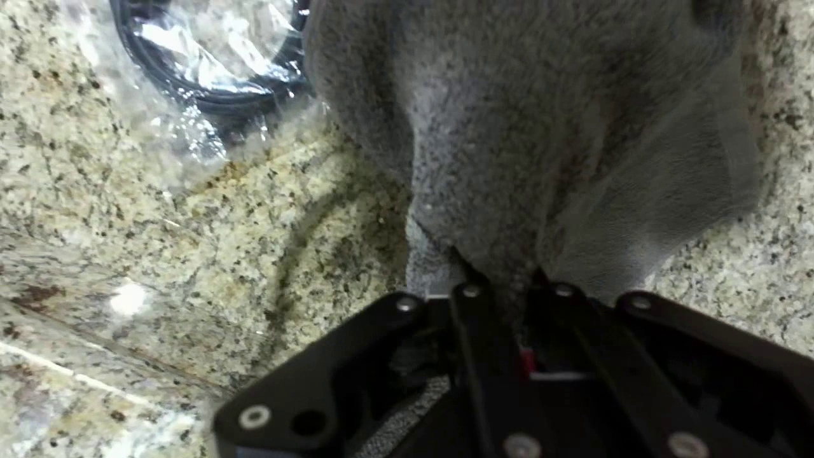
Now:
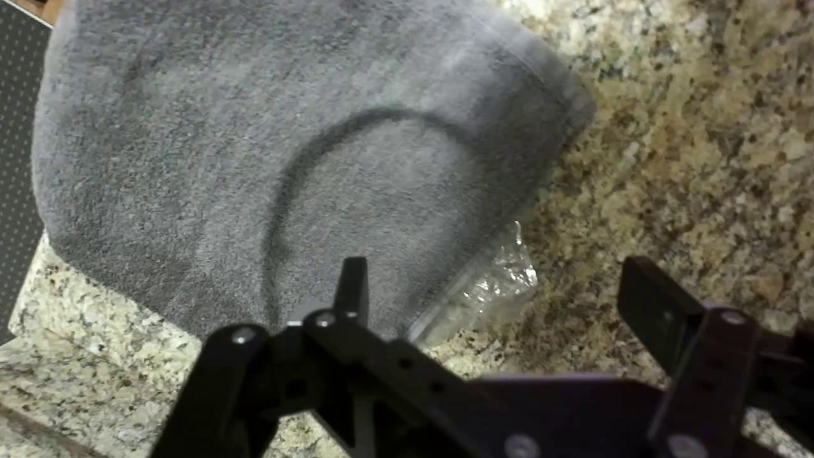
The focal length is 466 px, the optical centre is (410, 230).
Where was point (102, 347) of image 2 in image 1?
out of view
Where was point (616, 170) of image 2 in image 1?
out of view
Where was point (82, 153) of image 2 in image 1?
out of view
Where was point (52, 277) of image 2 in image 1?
out of view
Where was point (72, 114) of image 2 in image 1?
out of view
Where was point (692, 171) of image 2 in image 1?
out of view
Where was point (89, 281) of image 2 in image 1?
out of view
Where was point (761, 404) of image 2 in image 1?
on the gripper
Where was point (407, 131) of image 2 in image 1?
out of view
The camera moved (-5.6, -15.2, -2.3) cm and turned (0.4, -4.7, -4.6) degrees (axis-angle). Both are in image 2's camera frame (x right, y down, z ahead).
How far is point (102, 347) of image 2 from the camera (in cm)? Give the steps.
In image 1: out of view, so can't triangulate
Estimated depth ≈ 37.5 cm
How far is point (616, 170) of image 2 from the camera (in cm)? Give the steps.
In image 1: out of view, so can't triangulate
Estimated depth ≈ 31.5 cm
